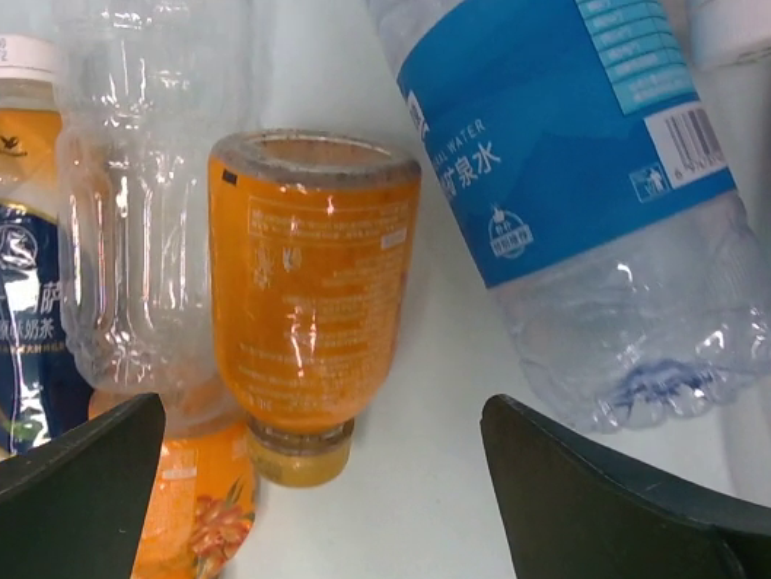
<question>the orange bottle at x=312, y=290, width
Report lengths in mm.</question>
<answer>Around 57 millimeters.</answer>
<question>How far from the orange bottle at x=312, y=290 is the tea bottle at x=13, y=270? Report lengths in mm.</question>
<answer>Around 135 millimeters.</answer>
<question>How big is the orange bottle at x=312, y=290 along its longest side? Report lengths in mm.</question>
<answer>Around 120 millimeters.</answer>
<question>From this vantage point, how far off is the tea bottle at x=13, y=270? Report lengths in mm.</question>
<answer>Around 219 millimeters.</answer>
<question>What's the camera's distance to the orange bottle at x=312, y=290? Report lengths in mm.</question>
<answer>Around 154 millimeters.</answer>
